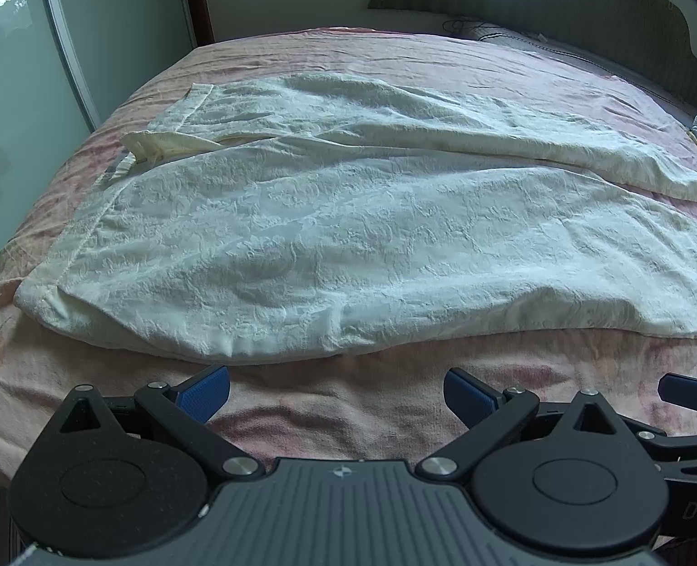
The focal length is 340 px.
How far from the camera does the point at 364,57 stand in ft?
1.597

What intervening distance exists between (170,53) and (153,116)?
1042 mm

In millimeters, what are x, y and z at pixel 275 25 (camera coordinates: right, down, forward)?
(-319, -1161, 1177)

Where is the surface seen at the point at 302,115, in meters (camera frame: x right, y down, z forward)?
(-0.049, -0.180, 0.331)

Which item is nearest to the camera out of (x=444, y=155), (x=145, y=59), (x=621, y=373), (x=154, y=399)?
(x=154, y=399)

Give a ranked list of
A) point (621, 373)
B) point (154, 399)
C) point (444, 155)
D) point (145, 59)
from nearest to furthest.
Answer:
point (154, 399) → point (621, 373) → point (444, 155) → point (145, 59)

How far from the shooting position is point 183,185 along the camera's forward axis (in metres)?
0.258

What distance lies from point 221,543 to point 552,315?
0.215m

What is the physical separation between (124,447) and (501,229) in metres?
0.251

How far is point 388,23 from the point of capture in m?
1.161

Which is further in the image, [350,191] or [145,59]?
[145,59]

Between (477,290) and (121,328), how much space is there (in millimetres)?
220

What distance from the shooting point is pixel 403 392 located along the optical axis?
6.91 inches

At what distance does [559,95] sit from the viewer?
438 millimetres

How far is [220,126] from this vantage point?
0.321 meters

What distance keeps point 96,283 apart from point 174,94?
1.214 feet

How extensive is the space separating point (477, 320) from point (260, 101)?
0.332 meters

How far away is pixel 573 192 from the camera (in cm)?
25.5

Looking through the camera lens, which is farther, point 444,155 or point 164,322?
point 444,155

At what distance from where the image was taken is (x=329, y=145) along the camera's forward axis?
10.79 inches

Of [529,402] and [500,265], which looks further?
[500,265]

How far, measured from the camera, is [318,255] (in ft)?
0.687

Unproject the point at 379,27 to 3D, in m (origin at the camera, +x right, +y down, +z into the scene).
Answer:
(0.143, -1.126, 1.182)
